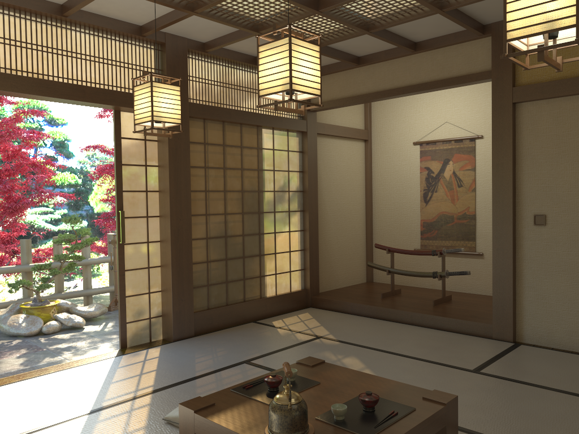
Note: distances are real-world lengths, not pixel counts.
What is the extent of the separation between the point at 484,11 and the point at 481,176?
7.79ft

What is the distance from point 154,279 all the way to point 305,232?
214 cm

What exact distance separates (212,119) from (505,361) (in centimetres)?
359

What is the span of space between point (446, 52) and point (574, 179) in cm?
177

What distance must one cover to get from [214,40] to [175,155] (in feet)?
4.06

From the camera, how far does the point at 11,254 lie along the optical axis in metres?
7.21

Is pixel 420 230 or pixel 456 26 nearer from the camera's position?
pixel 456 26

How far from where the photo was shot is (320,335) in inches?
197

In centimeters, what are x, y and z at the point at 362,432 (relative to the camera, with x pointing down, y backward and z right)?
(93, -217, 31)

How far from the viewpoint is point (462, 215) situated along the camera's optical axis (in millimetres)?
6432

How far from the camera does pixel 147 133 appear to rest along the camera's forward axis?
3169mm

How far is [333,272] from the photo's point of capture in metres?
6.86

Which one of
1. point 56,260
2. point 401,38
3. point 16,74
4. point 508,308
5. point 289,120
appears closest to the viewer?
point 16,74

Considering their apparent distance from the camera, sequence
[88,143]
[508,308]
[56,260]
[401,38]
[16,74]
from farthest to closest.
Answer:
[88,143], [56,260], [401,38], [508,308], [16,74]

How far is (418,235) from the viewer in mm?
6897

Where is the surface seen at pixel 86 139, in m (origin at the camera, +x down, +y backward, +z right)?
(-1.62, -10.55, -4.26)

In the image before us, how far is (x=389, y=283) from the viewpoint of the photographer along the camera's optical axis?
23.7 ft

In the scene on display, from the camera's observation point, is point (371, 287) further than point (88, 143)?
No

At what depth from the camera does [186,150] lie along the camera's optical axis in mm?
4994

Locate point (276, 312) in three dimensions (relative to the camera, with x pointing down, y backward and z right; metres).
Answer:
(1.14, -6.01, -0.15)

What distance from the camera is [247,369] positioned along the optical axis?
4033mm

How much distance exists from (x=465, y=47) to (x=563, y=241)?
2.08 m

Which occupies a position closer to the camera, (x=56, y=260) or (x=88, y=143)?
(x=56, y=260)
